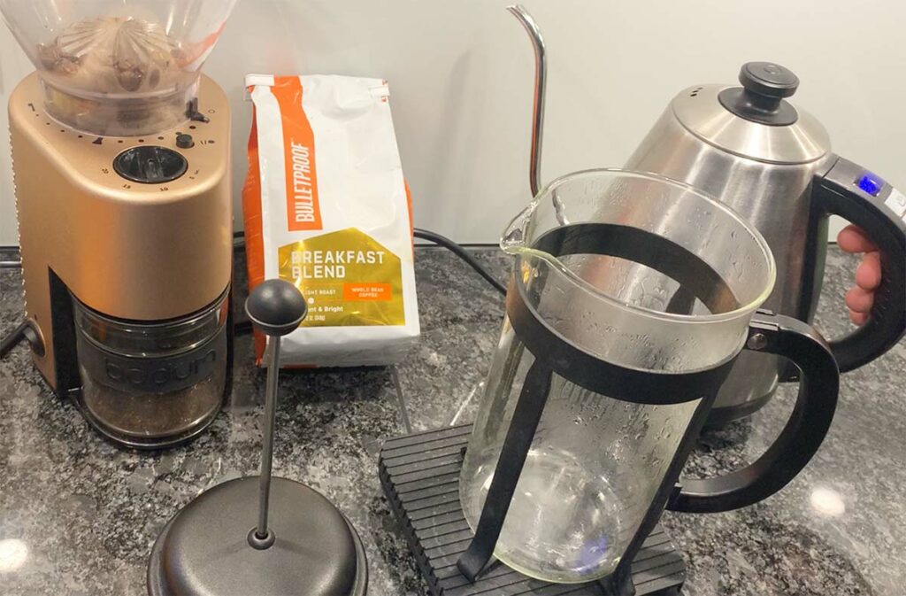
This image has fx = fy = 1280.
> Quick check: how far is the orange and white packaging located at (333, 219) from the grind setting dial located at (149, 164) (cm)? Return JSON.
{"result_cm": 15.1}
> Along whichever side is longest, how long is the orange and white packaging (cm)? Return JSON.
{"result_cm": 18.0}
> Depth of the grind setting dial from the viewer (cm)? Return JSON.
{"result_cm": 66.6}
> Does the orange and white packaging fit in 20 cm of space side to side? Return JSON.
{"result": true}
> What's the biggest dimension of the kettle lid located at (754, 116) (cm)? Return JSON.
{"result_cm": 8.9}
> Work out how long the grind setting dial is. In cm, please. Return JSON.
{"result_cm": 3.9}
